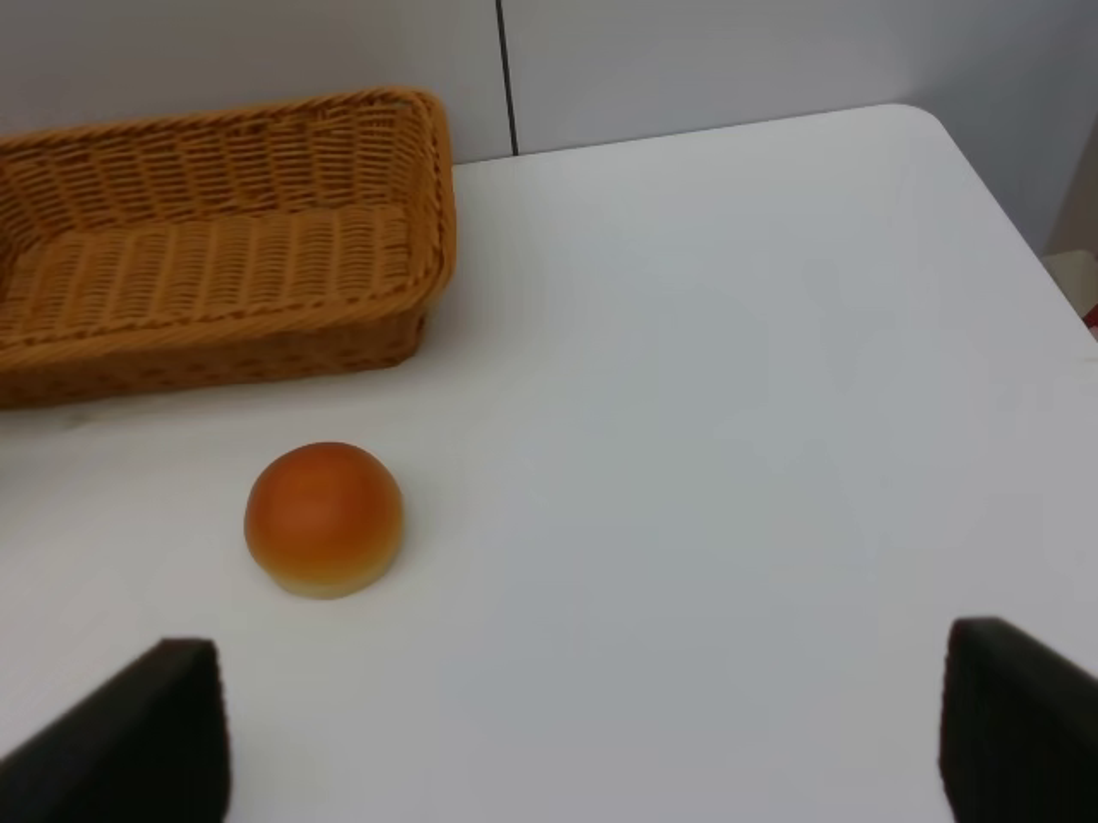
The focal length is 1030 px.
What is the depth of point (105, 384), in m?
0.530
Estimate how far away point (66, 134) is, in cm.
58.9
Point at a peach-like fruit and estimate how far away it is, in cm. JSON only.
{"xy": [323, 518], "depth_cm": 42.2}
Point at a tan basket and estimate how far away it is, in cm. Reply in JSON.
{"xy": [205, 276], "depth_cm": 59.1}
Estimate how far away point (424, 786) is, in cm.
38.8
